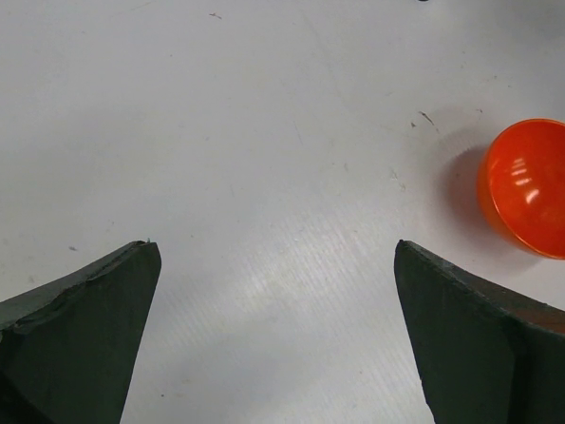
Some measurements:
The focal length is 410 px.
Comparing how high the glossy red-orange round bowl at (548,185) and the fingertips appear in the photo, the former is higher.
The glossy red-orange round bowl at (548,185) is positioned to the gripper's right.
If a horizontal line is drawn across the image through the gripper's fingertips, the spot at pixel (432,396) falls below it.
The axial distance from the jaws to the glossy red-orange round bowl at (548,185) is 15.4 cm.
